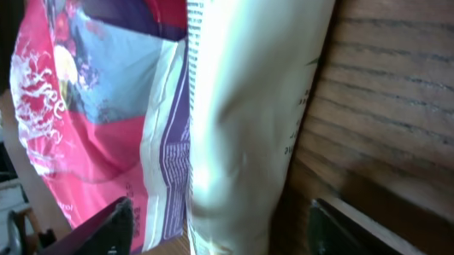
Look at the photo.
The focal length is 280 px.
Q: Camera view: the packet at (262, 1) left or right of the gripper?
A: Right
